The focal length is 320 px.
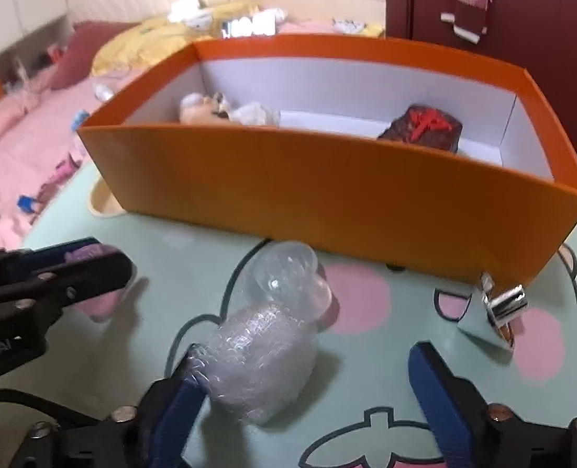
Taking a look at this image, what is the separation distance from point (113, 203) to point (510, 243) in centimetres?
24.2

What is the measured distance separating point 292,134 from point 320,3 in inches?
36.71

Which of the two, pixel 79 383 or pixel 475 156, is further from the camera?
pixel 475 156

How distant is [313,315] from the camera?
0.428 feet

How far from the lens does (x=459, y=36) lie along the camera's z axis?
631 mm

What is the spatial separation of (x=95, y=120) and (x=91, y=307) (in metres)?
0.10

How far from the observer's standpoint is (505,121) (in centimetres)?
17.5

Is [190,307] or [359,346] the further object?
[190,307]

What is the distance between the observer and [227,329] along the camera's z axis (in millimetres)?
101

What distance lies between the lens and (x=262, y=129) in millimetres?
108

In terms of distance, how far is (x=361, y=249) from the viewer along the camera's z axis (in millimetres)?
140

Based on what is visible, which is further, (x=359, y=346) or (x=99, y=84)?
(x=99, y=84)

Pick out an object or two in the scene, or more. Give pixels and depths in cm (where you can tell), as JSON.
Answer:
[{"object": "clear heart shell", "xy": [288, 274]}, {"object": "orange box", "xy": [310, 185], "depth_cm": 12.2}]

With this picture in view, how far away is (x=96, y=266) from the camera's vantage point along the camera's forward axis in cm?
12.5

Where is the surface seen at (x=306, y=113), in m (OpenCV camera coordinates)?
(0.012, -0.091, 0.230)

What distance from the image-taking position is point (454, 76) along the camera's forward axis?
170 mm

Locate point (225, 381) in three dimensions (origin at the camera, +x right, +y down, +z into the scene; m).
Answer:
(-0.020, 0.045, 0.091)

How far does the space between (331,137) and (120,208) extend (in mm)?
168
